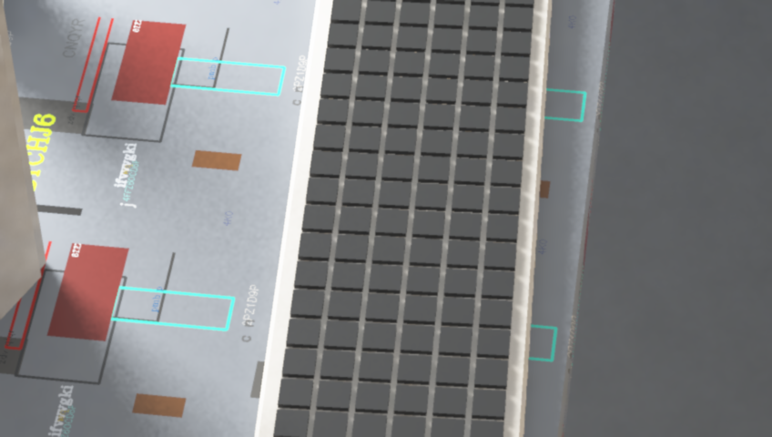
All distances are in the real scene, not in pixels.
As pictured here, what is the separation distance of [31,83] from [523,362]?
0.336 m

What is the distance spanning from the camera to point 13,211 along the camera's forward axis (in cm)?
142.6

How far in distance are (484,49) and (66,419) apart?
1.041 feet

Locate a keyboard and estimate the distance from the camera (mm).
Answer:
(411, 223), 1480 mm

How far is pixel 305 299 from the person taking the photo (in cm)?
144.4

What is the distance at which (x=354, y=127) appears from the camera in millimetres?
1521

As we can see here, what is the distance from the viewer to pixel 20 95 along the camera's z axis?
5.134ft

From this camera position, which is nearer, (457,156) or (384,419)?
(384,419)

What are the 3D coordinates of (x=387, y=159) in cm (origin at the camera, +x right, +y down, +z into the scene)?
(0.1, -3.1, 150.5)

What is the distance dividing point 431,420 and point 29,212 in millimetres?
230

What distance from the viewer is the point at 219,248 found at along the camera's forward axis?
148.9 cm

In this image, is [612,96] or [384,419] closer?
[384,419]

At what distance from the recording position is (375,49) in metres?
1.562

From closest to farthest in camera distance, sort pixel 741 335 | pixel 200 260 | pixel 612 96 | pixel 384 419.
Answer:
pixel 384 419
pixel 200 260
pixel 741 335
pixel 612 96

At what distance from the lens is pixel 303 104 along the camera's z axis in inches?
60.57

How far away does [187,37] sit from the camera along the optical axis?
5.221 feet

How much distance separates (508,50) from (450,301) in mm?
179

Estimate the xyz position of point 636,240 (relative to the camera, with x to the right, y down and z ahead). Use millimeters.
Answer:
(216, 19, 2469)
